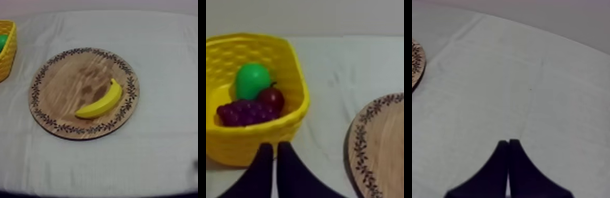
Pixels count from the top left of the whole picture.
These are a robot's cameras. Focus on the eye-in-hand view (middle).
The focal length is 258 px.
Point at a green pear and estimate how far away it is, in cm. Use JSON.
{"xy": [252, 79], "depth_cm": 46.0}
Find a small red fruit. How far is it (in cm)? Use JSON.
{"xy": [272, 99], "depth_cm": 43.2}
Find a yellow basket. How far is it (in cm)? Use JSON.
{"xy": [212, 77], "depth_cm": 49.8}
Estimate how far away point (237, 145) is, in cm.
32.5
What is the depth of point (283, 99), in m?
0.44
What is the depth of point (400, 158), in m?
0.37
